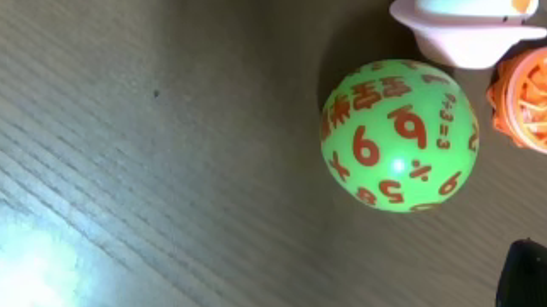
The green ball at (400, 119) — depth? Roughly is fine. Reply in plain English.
From the viewpoint of this photo, the green ball at (400, 119) is 21 cm away.
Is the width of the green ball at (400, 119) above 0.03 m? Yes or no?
Yes.
